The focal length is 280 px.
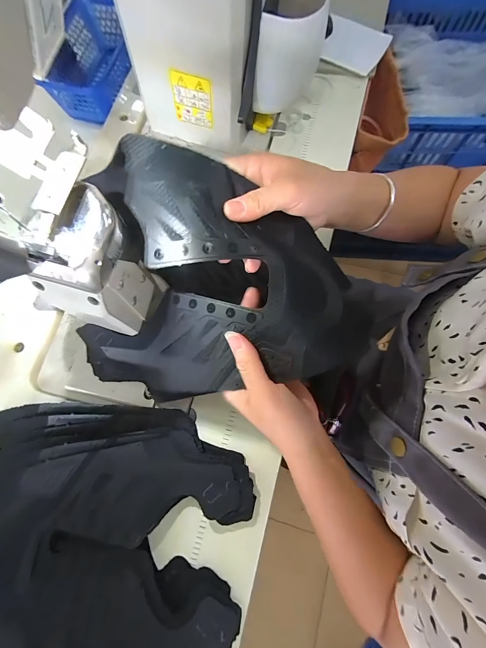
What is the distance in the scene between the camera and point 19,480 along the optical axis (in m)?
0.288

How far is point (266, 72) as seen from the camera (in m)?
0.323

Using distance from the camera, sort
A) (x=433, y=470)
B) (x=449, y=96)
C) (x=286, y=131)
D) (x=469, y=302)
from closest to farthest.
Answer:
1. (x=433, y=470)
2. (x=469, y=302)
3. (x=286, y=131)
4. (x=449, y=96)

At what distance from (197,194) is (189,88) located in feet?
0.689

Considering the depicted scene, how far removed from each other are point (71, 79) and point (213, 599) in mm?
714

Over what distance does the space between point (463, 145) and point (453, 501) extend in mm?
828

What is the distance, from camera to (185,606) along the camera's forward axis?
10.26 inches

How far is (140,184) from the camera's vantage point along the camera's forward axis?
20.8 cm

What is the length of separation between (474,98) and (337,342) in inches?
35.58

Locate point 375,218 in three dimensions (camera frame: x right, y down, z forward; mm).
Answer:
(136, -108, 283)

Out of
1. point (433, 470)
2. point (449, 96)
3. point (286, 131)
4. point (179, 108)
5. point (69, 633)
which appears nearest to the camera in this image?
point (433, 470)

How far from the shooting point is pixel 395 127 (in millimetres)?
510

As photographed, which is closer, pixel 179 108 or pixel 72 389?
pixel 72 389

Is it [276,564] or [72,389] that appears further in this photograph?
[276,564]

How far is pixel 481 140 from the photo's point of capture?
649mm

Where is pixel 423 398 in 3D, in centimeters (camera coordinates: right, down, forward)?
(15.1, 6.2, 23.0)

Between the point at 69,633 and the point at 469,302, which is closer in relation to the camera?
the point at 469,302

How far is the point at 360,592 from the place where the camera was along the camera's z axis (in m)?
0.244

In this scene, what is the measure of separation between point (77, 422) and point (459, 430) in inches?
13.74

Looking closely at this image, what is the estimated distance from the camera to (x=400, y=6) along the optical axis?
2.465 feet

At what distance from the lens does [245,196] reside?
0.702ft

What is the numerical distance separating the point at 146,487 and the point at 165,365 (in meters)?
0.136

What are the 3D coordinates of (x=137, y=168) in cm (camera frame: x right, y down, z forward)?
(-8.0, -11.8, 20.9)
